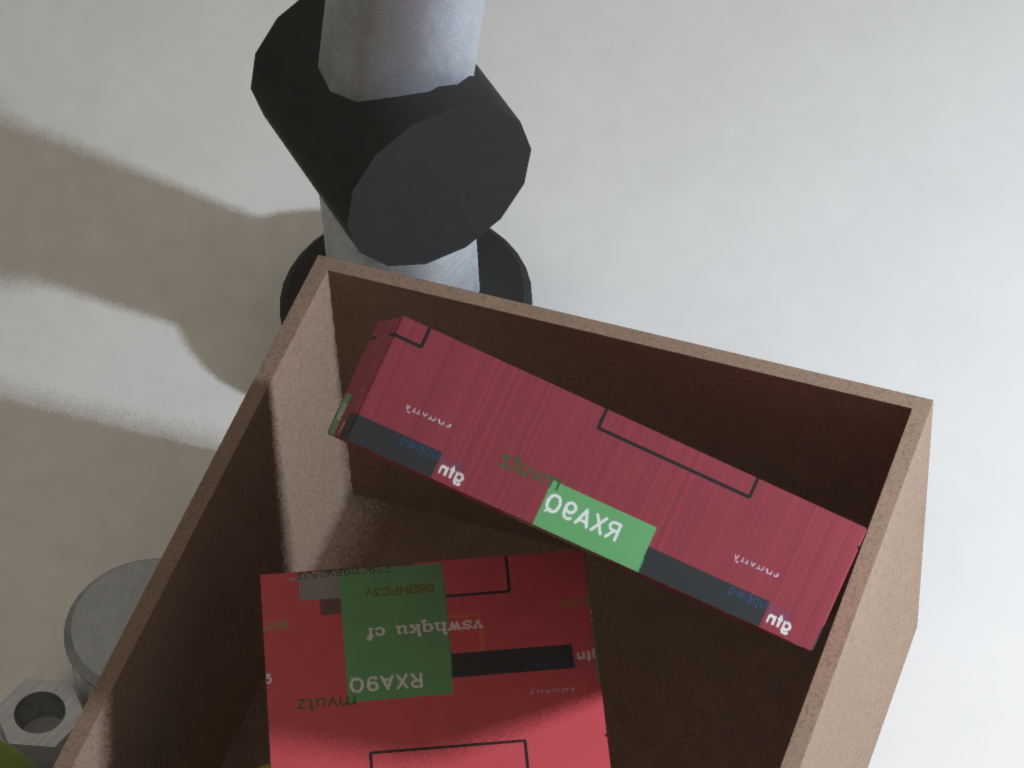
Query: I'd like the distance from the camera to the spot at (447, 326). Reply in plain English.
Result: Approximately 1.76 meters.
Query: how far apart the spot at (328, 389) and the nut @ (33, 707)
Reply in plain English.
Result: approx 0.21 meters
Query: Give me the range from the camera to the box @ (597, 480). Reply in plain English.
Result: Roughly 1.52 meters from the viewpoint.
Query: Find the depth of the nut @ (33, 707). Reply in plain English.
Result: Looks like 1.80 meters.
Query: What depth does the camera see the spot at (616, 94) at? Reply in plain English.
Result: Approximately 2.07 meters.
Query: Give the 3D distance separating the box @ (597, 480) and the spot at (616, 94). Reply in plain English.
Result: About 0.59 meters apart.
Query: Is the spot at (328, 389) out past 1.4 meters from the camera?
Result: yes
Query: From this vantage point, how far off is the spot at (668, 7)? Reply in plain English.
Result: 2.12 meters from the camera.
